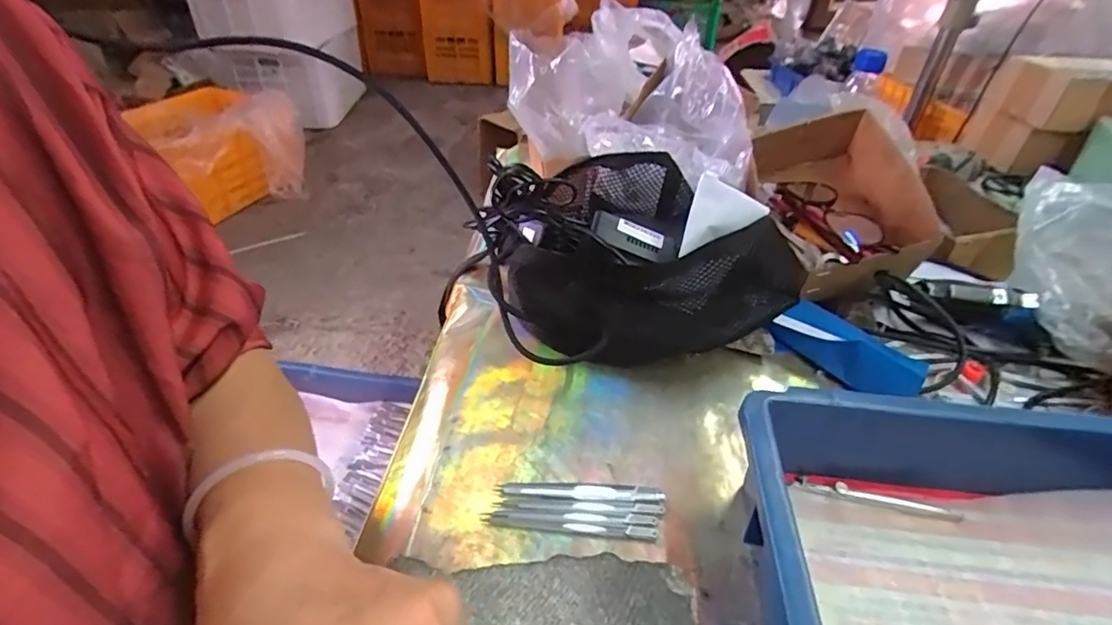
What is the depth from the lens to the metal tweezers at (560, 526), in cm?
33.9
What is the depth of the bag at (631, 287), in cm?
47.8
